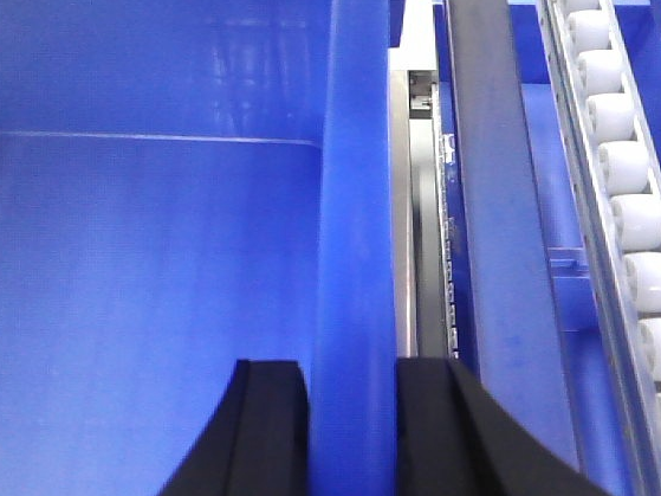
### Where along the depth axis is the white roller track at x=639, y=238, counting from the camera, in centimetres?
30.2 cm

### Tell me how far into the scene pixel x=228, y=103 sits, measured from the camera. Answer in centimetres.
29.1 cm

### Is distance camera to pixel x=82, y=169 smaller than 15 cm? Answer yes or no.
no

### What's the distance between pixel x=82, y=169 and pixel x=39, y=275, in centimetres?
5.8 cm

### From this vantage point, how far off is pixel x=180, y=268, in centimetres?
28.0 cm

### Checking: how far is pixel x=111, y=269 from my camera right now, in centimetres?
28.2 cm

